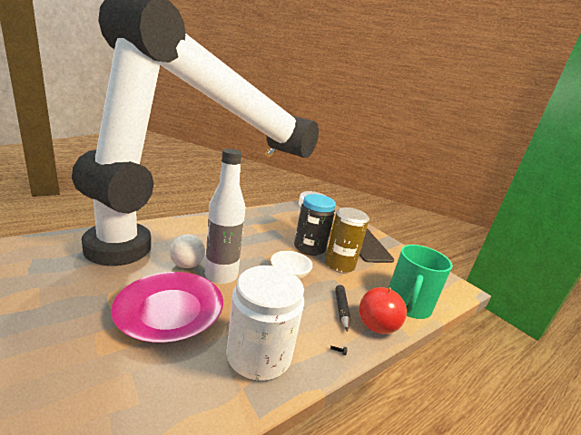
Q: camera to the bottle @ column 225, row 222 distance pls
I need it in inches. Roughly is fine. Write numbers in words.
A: Twenty-one inches.
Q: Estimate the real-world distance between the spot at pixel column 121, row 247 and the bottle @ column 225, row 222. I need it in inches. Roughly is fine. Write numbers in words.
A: Eight inches.
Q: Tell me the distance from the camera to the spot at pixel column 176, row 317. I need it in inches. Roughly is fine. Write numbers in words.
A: Nineteen inches.
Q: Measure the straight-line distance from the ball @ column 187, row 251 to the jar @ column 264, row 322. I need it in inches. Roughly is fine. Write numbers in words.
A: Ten inches.
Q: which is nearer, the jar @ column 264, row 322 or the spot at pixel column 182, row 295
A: The jar @ column 264, row 322.
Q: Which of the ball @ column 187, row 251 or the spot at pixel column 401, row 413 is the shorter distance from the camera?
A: The ball @ column 187, row 251.
